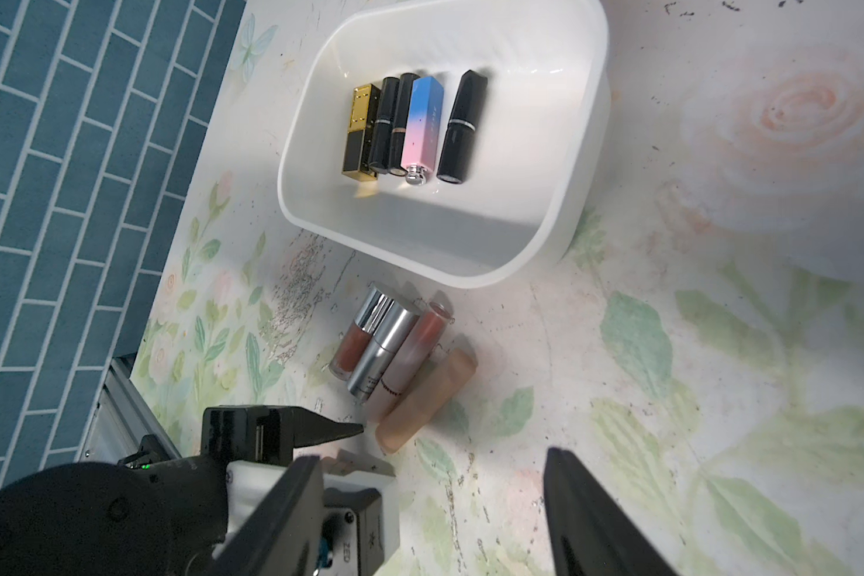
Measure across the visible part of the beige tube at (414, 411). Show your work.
Physical size: about 9.2 cm
Edge pixels: (380, 447), (473, 351)
Size in the image = sqrt((473 - 380)^2 + (447 - 351)^2) = 134 px
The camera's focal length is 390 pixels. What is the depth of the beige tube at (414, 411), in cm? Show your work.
Distance = focal length * physical size / size in the image = 390 * 9.2 / 134 = 26.8 cm
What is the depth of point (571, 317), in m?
0.23
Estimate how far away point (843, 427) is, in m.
0.16
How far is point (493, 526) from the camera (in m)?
0.24
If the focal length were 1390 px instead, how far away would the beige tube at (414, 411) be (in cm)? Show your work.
Distance = focal length * physical size / size in the image = 1390 * 9.2 / 134 = 95.4 cm
